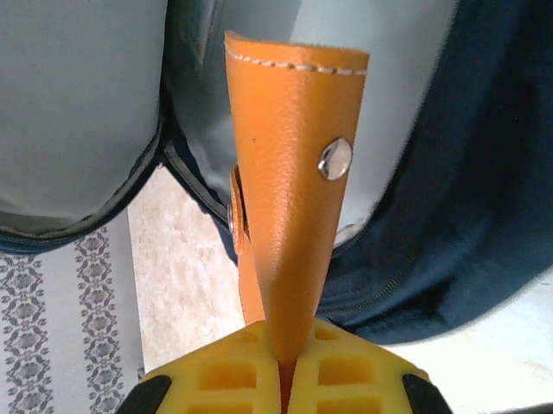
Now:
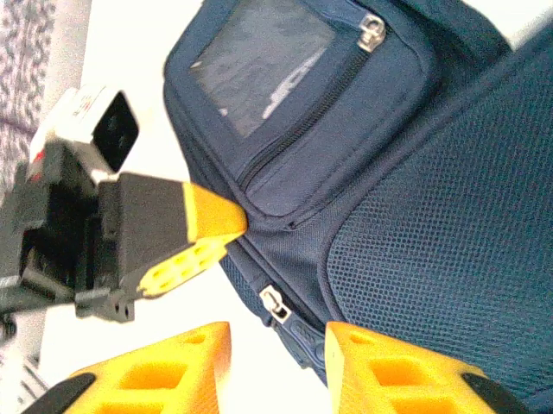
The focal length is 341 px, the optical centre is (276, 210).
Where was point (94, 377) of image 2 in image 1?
on the gripper
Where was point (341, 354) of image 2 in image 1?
on the gripper
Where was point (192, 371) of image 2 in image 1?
on the gripper
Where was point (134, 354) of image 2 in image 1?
on the gripper
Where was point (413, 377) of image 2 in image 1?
on the gripper
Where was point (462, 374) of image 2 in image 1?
on the gripper
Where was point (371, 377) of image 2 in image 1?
on the gripper
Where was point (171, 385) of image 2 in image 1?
on the gripper
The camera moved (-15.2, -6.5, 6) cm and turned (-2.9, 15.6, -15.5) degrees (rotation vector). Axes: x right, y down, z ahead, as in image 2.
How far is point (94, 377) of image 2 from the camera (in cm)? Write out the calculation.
Match in image 1: it moves with the camera, so can't triangulate
Estimated depth ≈ 6.3 cm
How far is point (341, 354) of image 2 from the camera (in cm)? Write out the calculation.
Match in image 1: it moves with the camera, so can't triangulate
Estimated depth ≈ 7.5 cm
